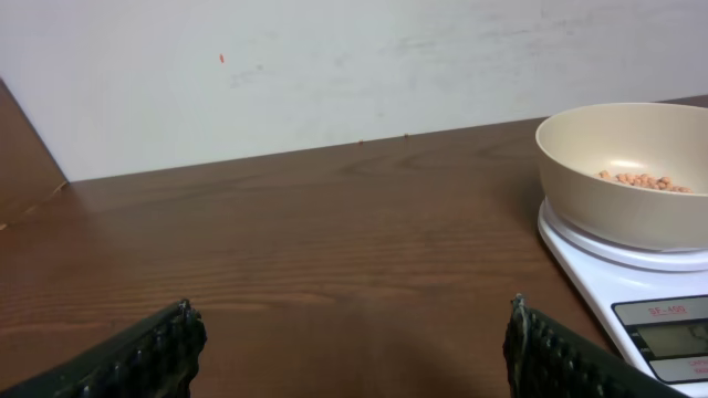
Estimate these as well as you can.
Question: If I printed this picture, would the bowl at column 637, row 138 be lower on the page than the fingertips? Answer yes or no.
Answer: No.

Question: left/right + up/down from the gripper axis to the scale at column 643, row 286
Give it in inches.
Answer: The in-plane displacement from the gripper axis to the scale at column 643, row 286 amounts to 8.1in to the right and 3.8in down.

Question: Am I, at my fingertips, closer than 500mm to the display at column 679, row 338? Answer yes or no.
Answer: Yes

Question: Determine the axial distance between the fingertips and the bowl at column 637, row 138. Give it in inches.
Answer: 10.2in along the approach axis.

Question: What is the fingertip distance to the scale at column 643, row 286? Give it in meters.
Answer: The fingertips are 0.262m from the scale at column 643, row 286.

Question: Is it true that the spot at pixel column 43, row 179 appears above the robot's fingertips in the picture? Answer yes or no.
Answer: Yes.

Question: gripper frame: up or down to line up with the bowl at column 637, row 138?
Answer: For pointing at the bowl at column 637, row 138, the required vertical shift in the tool frame is down.

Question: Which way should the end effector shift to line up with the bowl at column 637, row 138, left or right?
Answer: For the bowl at column 637, row 138, it's right.

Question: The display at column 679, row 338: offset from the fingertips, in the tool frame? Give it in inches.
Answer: It's 8.0in to the right, 4.1in down and 3.6in forward.

